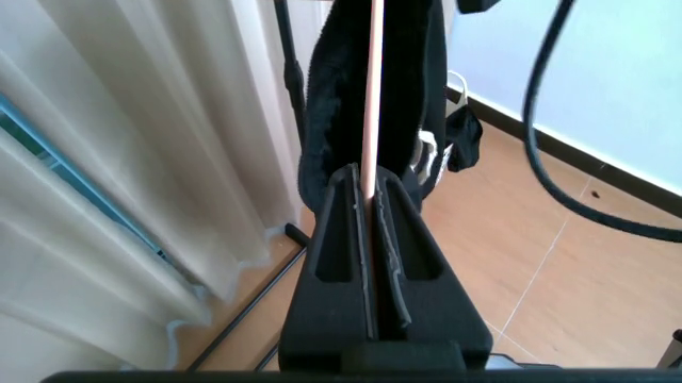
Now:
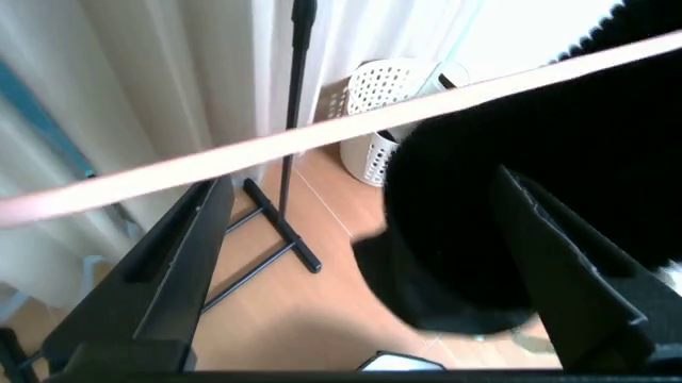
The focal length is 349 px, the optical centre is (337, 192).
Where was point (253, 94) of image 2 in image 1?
[274, 149]
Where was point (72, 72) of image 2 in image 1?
[134, 171]
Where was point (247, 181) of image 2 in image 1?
[288, 226]
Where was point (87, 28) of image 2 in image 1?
[139, 134]
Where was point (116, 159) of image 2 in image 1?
[175, 227]
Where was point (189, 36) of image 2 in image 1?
[213, 118]
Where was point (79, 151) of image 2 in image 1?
[147, 231]
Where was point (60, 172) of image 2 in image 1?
[135, 250]
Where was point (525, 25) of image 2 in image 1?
[506, 21]
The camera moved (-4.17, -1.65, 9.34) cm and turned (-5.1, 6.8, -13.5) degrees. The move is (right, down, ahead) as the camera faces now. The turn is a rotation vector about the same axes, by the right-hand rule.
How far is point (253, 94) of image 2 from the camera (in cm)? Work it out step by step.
In image 1: (274, 149)
Lens distortion: small
Corrected for the turn = (274, 149) rotated by (5.1, -6.8, 13.5) degrees = (245, 96)
Disparity in x = 245 - 253 = -8 px, too small to triangulate
Depth by eye ≈ 87.3 cm
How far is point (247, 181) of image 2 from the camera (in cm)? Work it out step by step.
In image 1: (288, 226)
Lens distortion: small
Corrected for the turn = (288, 226) rotated by (5.1, -6.8, 13.5) degrees = (242, 178)
Disparity in x = 242 - 247 = -5 px, too small to triangulate
Depth by eye ≈ 125.8 cm
